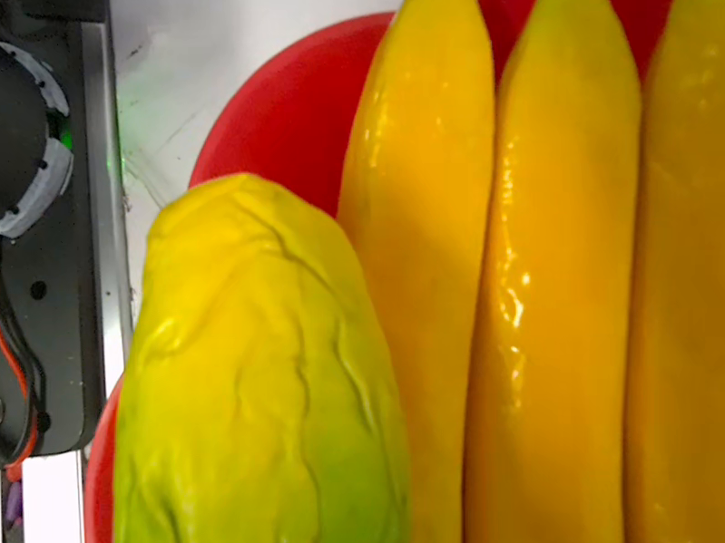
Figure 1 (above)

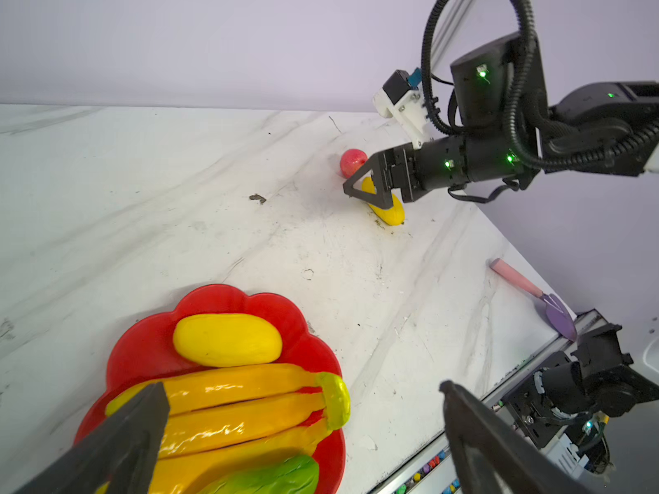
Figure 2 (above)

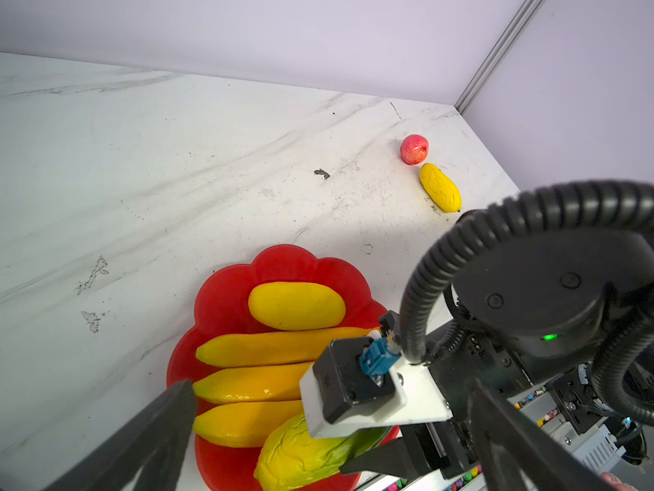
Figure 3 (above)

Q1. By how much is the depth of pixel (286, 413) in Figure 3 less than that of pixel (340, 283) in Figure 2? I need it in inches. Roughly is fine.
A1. 8 inches.

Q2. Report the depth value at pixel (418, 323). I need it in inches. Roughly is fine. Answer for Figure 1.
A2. Approx. 5 inches.

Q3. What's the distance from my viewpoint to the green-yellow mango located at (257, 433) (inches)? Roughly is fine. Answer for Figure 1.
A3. Approx. 3 inches.

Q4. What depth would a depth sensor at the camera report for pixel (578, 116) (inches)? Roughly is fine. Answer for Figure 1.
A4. Approx. 5 inches.

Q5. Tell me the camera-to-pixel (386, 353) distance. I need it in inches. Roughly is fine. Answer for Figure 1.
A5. Approx. 4 inches.

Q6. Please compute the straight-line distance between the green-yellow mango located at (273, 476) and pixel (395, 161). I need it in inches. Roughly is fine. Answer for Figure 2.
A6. Approx. 13 inches.

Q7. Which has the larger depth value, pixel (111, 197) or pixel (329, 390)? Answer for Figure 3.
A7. Pixel (111, 197).

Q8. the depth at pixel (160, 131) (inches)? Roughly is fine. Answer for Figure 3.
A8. Approx. 19 inches.

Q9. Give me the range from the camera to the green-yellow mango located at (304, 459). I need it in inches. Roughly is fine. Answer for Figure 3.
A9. Approx. 8 inches.

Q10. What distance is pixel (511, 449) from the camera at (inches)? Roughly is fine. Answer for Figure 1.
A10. Approx. 5 inches.

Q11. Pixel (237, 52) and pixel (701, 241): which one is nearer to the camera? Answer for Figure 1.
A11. Pixel (701, 241).

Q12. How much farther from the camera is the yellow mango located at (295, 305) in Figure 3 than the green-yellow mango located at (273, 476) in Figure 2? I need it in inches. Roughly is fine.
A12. 3 inches.

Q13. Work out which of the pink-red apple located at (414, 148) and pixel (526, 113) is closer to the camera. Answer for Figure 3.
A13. The pink-red apple located at (414, 148).

